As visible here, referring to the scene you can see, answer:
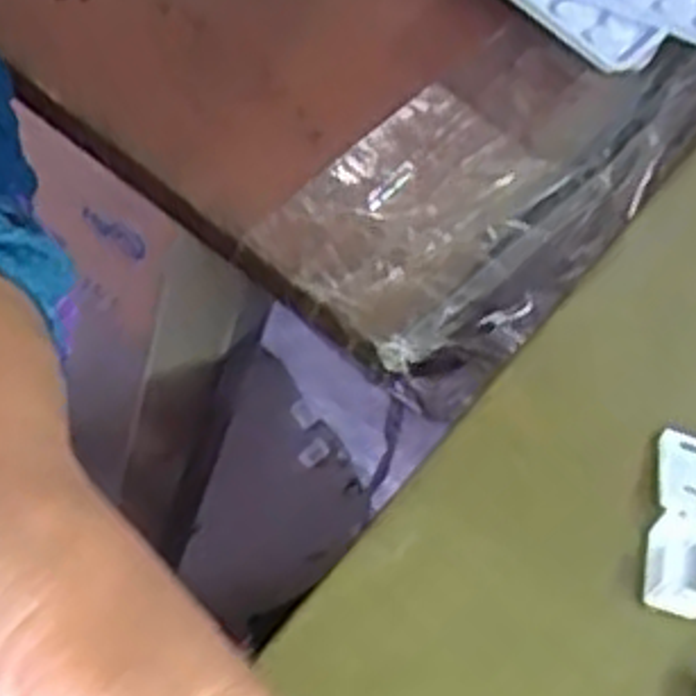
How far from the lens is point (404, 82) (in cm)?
48.7

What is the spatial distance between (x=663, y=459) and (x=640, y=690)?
0.07 m

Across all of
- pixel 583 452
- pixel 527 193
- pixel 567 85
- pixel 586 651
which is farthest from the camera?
pixel 567 85

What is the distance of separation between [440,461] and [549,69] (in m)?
0.22

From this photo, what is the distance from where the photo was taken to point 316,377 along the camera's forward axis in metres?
1.12

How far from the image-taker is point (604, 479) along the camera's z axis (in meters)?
0.36

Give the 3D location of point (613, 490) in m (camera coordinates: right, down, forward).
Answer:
(0.073, 0.040, 0.363)

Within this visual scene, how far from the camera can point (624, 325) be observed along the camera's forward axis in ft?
1.34

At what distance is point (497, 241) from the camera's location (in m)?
0.46

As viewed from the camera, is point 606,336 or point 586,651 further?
point 606,336

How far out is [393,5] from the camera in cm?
52.2

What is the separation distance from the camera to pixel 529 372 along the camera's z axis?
388 millimetres

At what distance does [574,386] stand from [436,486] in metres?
0.06

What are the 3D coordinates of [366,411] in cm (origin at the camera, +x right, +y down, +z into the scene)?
(1.5, 5.4, 109.1)

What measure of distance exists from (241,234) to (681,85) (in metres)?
0.18

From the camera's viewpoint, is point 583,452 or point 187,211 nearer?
point 583,452

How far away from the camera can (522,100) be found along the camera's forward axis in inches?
19.69

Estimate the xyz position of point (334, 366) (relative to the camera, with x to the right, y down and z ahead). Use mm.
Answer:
(-12, 16, 1081)

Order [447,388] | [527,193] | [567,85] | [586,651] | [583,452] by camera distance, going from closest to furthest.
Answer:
[586,651] < [583,452] < [447,388] < [527,193] < [567,85]

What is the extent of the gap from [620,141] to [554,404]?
147mm

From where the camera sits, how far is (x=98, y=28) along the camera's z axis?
468mm

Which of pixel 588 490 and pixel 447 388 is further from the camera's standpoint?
pixel 447 388

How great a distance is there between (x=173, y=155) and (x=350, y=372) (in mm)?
638
